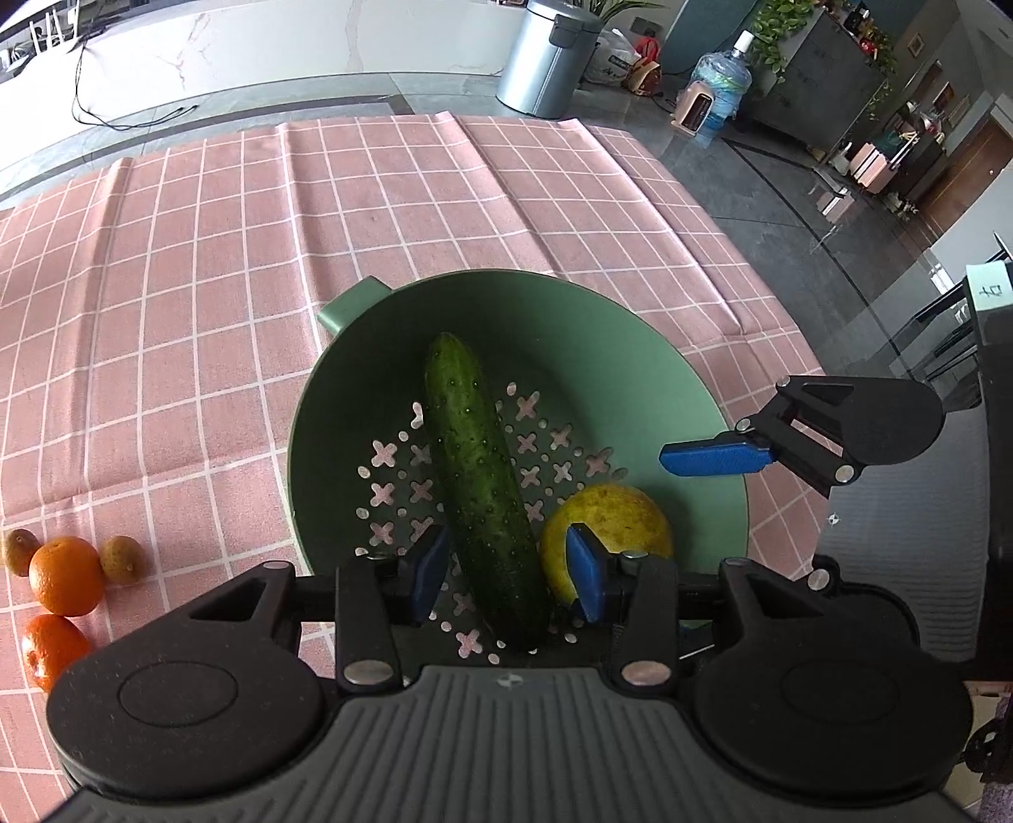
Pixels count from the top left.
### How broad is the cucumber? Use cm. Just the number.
3

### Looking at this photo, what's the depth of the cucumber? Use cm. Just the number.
20

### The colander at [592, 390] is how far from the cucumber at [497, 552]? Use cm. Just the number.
11

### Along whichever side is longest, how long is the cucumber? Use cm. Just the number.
15

